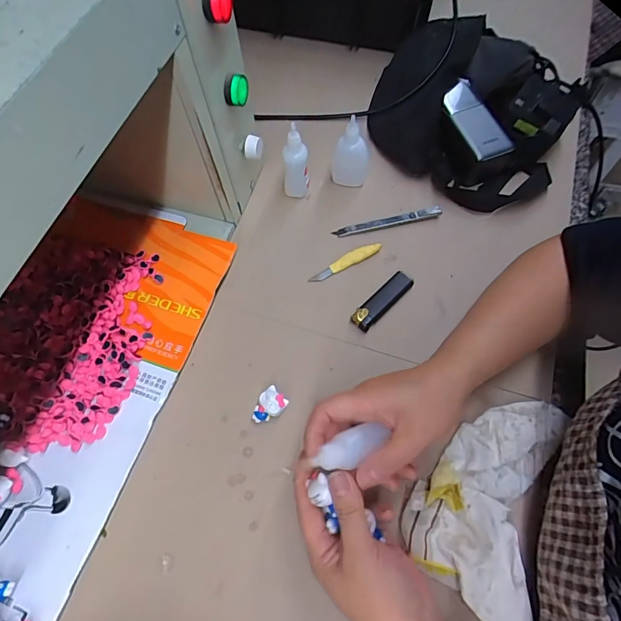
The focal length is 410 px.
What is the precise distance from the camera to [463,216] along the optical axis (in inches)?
19.78

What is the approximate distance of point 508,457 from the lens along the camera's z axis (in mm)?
374

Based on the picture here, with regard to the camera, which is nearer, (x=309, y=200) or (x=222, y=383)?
(x=222, y=383)

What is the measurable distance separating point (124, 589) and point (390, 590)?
230mm

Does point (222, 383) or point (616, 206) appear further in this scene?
point (616, 206)

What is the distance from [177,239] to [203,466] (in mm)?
253

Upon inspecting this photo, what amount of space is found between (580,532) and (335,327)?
0.262 m

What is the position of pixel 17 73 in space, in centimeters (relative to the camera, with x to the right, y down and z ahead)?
(-14.6, -11.8, 20.6)

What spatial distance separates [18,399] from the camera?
1.310 feet

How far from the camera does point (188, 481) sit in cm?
38.0

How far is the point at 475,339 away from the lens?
33.9cm

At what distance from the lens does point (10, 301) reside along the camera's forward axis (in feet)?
1.460

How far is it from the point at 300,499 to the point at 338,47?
2.128ft

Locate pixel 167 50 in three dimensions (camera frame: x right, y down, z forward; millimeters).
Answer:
(-103, -187, 296)

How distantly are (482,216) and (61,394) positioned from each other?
0.505 m

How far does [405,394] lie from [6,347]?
402mm

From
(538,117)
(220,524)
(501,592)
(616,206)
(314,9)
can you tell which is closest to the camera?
(501,592)

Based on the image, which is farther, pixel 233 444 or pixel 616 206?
pixel 616 206

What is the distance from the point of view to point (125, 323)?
1.426ft

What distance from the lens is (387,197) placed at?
532 millimetres

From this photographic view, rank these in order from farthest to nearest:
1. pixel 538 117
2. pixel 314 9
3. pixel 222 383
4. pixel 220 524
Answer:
pixel 314 9 > pixel 538 117 > pixel 222 383 > pixel 220 524

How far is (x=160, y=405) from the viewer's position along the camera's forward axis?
402mm

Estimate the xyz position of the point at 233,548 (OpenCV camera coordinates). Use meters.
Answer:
(-0.067, 0.206, 0.357)
